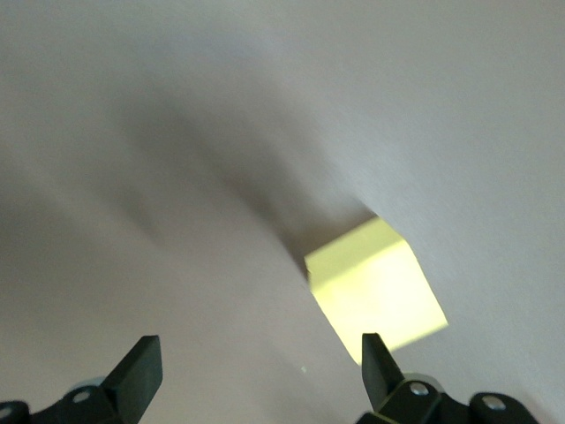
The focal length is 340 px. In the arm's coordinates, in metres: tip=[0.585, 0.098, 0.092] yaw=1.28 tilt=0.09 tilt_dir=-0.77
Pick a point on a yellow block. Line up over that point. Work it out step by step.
Yellow block: pixel (369, 286)
Spot straight below the gripper: (274, 267)
Offset right in the image ≈ 0.059 m
Offset up in the image ≈ 0.010 m (measured parallel to the ground, though from here the point appears below the landing spot)
Image right, in the arm's axes = (cos(yaw), sin(yaw)) = (cos(1.28), sin(1.28)) = (0.287, 0.958)
Image up, in the arm's axes = (-sin(yaw), cos(yaw)) = (-0.958, 0.287)
Move = offset right × image right + offset up × image up = 0.059 × (0.287, 0.958) + 0.010 × (-0.958, 0.287) = (0.007, 0.059) m
Target = tip + move = (0.585, 0.098) + (0.007, 0.059) = (0.592, 0.157) m
Length of the move = √(0.007² + 0.059²) = 0.059 m
Lined up before the move (within 0.02 m)? 0.059 ≥ 0.02, so no
